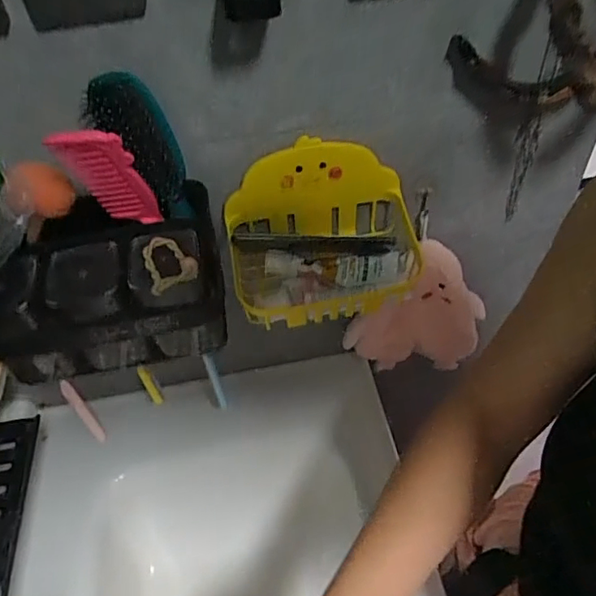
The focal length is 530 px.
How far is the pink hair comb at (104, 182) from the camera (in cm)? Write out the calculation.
Edge pixels: (73, 130), (158, 222)
Actual size ≈ 10.4 cm
Apparent size = √((158 − 73)² + (222 − 130)²) = 125 px
Depth = focal length × actual size / apparent size = 530 × 10.4 / 125 = 44.1 cm
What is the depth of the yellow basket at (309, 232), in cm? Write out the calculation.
Edge pixels: (225, 232), (415, 232)
Actual size ≈ 19.4 cm
Apparent size = 415 − 225 = 190 px
Depth = focal length × actual size / apparent size = 530 × 19.4 / 190 = 54.1 cm
